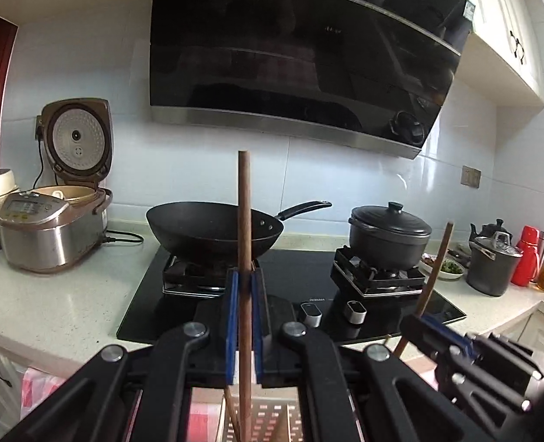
What's the range from the camera to pixel (386, 74) in cm? 63.7 cm
What's the range from the camera to pixel (318, 69) in cm? 62.3 cm
What's the range from the camera to pixel (267, 84) in cm? 64.4 cm
